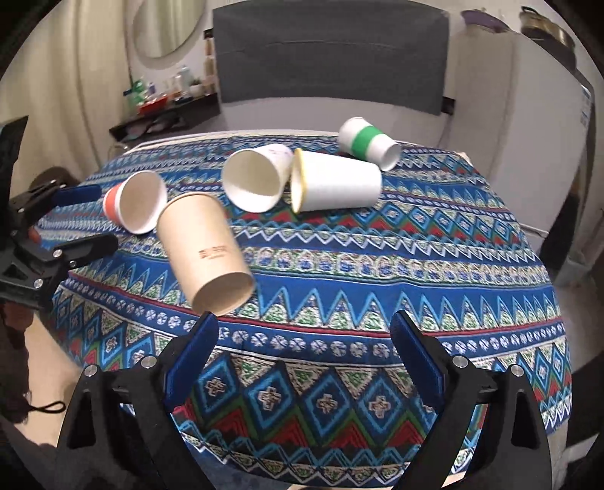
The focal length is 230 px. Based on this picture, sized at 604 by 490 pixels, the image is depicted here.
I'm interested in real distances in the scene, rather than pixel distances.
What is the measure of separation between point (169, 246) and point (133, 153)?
1.944 ft

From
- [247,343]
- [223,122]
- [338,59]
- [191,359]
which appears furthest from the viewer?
[223,122]

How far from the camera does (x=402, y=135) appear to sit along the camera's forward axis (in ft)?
3.281

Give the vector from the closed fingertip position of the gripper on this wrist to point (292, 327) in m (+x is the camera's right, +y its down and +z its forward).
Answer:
(-0.007, 0.021, 0.037)

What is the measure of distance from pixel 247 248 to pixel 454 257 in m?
0.218

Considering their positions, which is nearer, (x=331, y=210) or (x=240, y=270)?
(x=240, y=270)

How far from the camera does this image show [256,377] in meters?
0.138

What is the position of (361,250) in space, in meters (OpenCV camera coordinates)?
(0.059, 0.000, 0.220)

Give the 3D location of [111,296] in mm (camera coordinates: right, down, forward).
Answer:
(-192, 47, 176)

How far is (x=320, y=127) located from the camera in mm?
1077

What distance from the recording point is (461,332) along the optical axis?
15.2 cm

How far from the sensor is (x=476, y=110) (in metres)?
0.608

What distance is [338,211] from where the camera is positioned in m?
0.268

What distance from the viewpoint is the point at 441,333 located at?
15.4cm

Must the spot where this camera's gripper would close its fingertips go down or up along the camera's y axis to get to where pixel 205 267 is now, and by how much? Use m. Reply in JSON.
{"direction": "up", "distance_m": 0.025}

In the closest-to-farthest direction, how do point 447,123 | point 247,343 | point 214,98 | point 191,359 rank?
point 191,359
point 247,343
point 447,123
point 214,98

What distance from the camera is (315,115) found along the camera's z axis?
1.031 meters

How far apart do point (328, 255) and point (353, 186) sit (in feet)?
0.256

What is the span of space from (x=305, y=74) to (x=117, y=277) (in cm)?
113.2

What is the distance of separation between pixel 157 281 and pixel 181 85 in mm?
1350

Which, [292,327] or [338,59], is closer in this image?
[292,327]

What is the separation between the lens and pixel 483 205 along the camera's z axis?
285 millimetres

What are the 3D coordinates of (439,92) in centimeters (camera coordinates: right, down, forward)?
(67.2, -76.5, 77.5)

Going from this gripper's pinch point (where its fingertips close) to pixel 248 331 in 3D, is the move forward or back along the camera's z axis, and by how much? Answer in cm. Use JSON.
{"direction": "forward", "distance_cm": 3.4}

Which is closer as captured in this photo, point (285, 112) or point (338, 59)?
point (338, 59)

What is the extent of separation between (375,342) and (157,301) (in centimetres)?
18.7

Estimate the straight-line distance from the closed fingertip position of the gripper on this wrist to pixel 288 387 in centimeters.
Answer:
5.4
